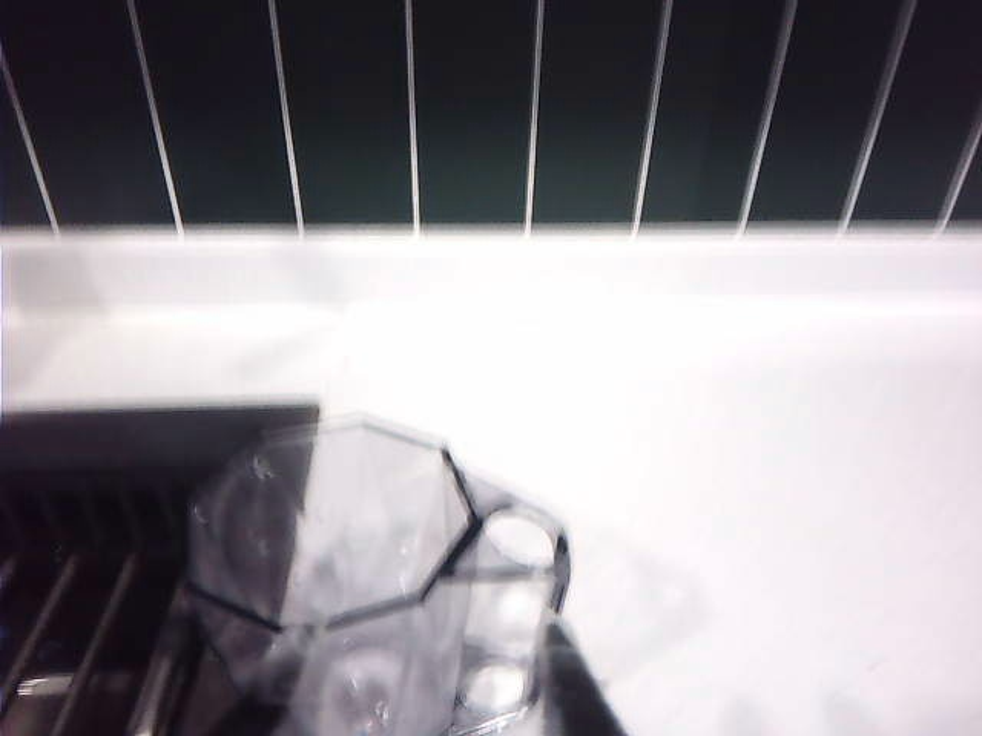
1. am I lined up on the dark tiles @ (461, 108) to within 1.5 centimetres
No
